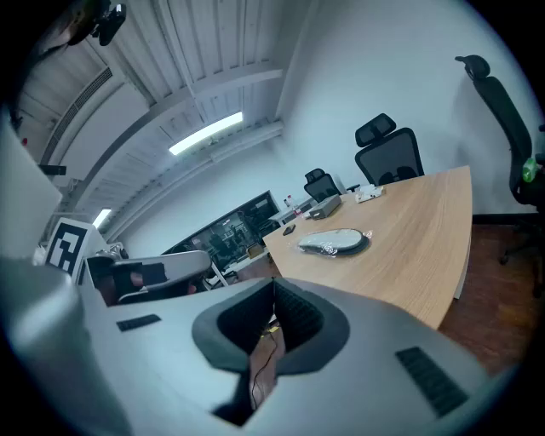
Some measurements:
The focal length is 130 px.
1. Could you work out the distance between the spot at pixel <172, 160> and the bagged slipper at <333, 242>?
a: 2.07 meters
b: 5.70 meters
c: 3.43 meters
c
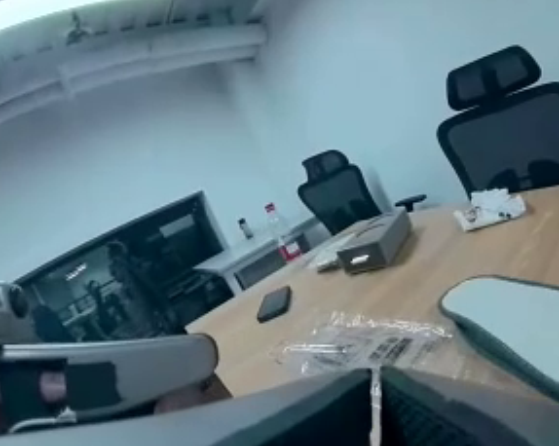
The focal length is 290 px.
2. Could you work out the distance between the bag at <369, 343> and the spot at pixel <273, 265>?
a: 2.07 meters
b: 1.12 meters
a
